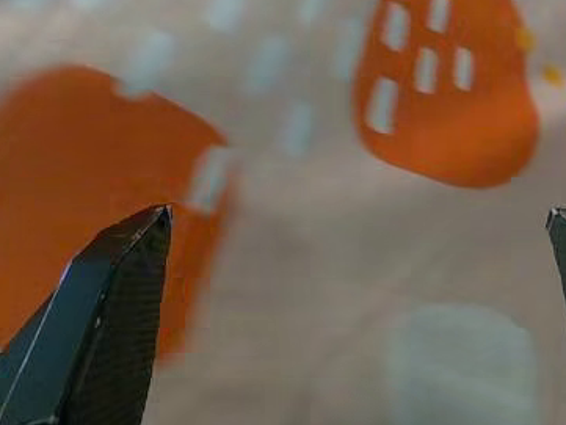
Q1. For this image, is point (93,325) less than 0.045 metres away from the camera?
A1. no

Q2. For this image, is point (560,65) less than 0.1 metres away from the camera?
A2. no

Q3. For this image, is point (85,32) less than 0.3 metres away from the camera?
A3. yes

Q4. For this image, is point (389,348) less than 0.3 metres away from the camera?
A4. yes

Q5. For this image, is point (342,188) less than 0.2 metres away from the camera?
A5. yes

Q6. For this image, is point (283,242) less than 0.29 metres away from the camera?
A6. yes

